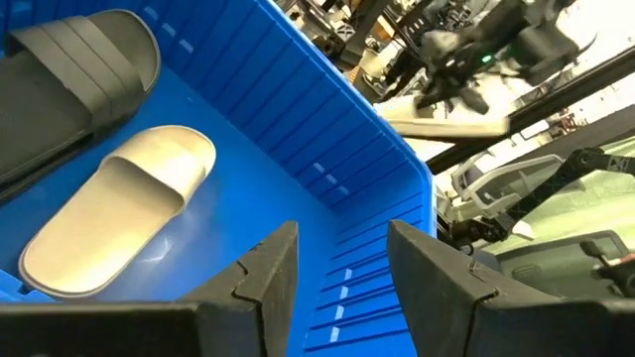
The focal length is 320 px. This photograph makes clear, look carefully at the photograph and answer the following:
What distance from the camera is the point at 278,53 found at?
0.47m

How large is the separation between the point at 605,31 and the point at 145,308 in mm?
622

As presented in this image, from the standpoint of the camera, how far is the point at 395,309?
1.208ft

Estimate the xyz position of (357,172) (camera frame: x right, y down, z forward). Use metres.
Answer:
(0.067, -0.016, 0.569)

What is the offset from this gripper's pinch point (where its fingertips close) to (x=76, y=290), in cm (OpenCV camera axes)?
(-23.9, 8.4, 19.0)

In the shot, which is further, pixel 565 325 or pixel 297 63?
pixel 297 63

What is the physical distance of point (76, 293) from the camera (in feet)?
0.99

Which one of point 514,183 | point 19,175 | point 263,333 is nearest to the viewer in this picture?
point 263,333

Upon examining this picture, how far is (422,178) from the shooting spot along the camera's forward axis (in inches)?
20.69

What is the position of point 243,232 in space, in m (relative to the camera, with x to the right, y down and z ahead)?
(-0.113, 0.076, 0.478)

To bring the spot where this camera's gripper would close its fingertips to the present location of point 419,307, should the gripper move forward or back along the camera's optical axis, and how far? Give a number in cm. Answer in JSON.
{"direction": "back", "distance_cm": 2.6}

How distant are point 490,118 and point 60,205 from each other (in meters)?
0.61

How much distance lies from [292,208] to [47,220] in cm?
33.5

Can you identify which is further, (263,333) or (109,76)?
(109,76)

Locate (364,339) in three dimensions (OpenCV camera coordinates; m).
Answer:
(0.052, 0.185, 0.373)

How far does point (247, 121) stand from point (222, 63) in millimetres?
100

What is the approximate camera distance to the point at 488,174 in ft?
7.76

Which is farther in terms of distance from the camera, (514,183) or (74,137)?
(514,183)

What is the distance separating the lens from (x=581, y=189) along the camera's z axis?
7.042ft

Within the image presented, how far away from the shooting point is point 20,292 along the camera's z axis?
14.6 cm

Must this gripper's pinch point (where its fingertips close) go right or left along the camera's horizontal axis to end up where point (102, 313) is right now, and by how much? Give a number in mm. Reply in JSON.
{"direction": "left", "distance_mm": 33}

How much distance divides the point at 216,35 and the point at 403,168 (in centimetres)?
35.9

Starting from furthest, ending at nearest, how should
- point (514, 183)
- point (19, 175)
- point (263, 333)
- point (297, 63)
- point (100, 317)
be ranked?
point (514, 183)
point (297, 63)
point (19, 175)
point (263, 333)
point (100, 317)

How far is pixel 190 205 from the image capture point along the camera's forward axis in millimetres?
439

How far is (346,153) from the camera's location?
0.55 meters

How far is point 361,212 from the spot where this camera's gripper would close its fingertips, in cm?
48.5

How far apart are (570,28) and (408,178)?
0.986ft
